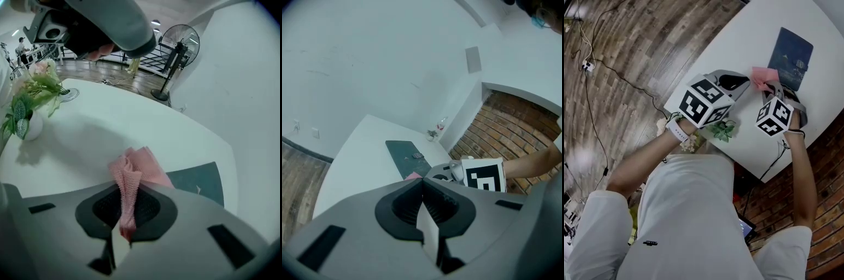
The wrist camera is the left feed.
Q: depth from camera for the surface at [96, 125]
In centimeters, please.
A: 14.8 centimeters
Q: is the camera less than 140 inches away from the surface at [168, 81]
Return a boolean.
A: true
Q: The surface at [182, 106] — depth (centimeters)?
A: 114.4 centimeters
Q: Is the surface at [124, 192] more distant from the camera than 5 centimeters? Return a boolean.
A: true
